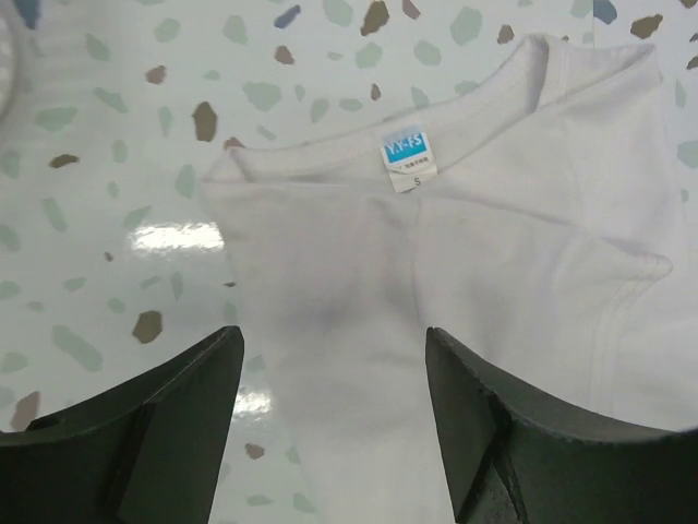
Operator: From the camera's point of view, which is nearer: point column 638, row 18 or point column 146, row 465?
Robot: Point column 146, row 465, by the look of it.
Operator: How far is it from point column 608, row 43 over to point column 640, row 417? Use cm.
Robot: Best guess: 21.6 cm.
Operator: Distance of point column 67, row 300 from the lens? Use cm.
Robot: It's 22.2 cm away.
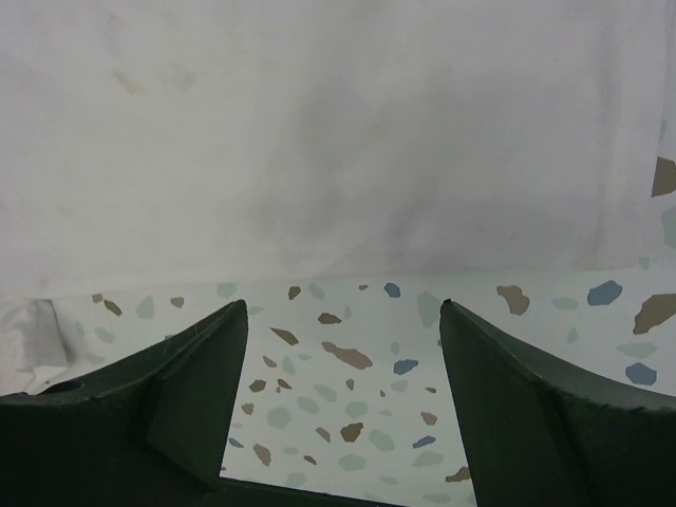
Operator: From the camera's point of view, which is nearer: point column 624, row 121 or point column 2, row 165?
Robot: Point column 624, row 121, by the look of it.
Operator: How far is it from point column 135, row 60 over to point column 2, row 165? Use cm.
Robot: Best guess: 11.8 cm.
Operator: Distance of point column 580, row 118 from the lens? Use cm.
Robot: It's 17.1 cm away.
